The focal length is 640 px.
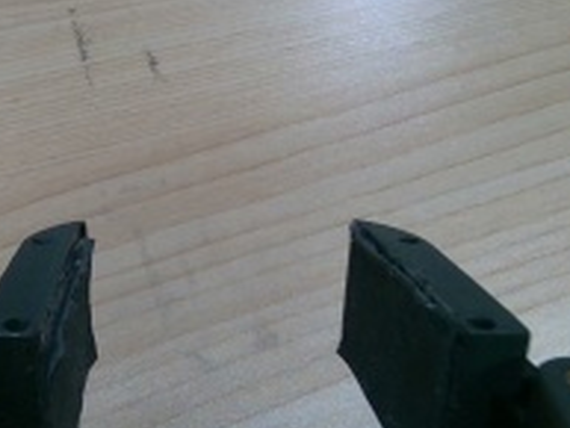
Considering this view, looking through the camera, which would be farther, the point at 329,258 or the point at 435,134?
the point at 435,134

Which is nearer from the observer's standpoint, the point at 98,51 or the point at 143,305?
the point at 143,305

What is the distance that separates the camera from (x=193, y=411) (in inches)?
5.42

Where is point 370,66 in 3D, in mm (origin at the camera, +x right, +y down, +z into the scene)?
(25, -46, 210)

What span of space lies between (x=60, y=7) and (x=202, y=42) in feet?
0.181

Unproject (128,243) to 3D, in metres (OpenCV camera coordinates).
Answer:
(-0.041, 0.008, 0.162)

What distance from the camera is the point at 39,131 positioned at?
182 mm

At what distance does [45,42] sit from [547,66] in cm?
15.9

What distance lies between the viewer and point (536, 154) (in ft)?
0.631

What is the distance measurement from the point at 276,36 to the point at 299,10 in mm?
16

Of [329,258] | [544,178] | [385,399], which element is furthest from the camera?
[544,178]

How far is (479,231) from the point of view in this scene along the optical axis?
175 mm

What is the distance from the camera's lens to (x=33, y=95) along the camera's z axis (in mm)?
191

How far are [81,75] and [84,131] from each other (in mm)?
25

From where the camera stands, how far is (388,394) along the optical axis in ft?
0.310

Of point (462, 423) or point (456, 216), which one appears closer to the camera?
point (462, 423)

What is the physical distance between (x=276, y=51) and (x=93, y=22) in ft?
0.210

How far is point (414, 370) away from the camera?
8.6 cm

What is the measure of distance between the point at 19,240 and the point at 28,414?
0.326ft

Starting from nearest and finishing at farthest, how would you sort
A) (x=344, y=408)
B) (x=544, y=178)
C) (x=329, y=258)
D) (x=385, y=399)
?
(x=385, y=399) < (x=344, y=408) < (x=329, y=258) < (x=544, y=178)

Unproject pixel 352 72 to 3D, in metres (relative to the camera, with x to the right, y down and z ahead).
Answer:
(0.020, -0.044, 0.208)

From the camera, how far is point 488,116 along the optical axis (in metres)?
0.200

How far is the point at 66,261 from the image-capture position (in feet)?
0.287
